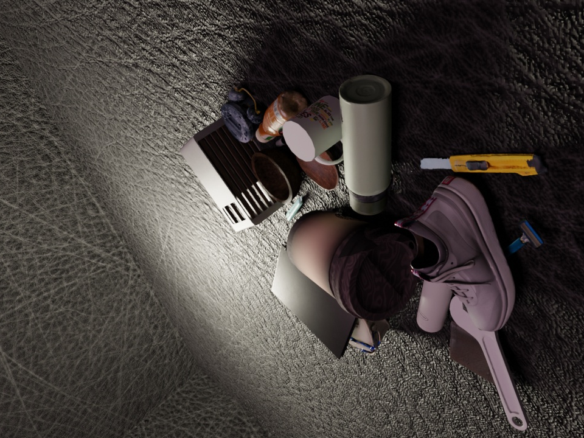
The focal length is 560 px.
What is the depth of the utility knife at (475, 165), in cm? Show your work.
Edges: (420, 164), (544, 165)
Actual size across the line of sight ≈ 17.0 cm
Apparent size = √((544 - 420)² + (165 - 164)²) = 124 px
Distance from the camera = focal length × actual size / apparent size = 560 × 17.0 / 124 = 76.8 cm
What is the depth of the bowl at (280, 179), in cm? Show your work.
Edges: (264, 149), (291, 200)
Actual size across the line of sight ≈ 11.8 cm
Apparent size = √((291 - 264)² + (200 - 149)²) = 58 px
Distance from the camera = focal length × actual size / apparent size = 560 × 11.8 / 58 = 113.9 cm
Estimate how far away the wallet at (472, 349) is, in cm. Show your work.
Edges: (452, 321), (493, 382)
Actual size across the line of sight ≈ 13.6 cm
Apparent size = √((493 - 452)² + (382 - 321)²) = 73 px
Distance from the camera = focal length × actual size / apparent size = 560 × 13.6 / 73 = 104.3 cm
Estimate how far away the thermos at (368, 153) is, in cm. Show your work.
Edges: (365, 74), (365, 215)
Actual size across the line of sight ≈ 22.0 cm
Apparent size = 215 - 74 = 141 px
Distance from the camera = focal length × actual size / apparent size = 560 × 22.0 / 141 = 87.4 cm
